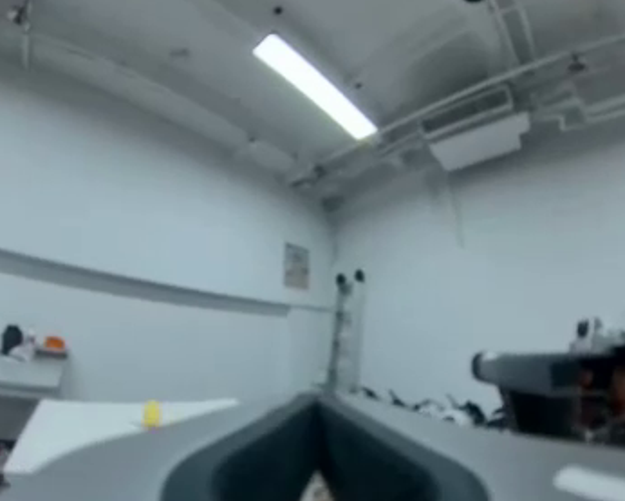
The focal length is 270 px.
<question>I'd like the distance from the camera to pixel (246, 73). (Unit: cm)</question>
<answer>227.3 centimetres</answer>
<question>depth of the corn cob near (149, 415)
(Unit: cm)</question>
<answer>75.3 centimetres</answer>
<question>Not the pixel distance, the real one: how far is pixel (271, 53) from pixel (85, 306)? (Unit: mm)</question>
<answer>2341 millimetres</answer>
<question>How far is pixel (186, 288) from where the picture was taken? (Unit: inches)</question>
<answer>93.3 inches</answer>
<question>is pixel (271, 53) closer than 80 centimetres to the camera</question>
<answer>nope</answer>
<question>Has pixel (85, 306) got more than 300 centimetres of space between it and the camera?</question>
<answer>nope</answer>
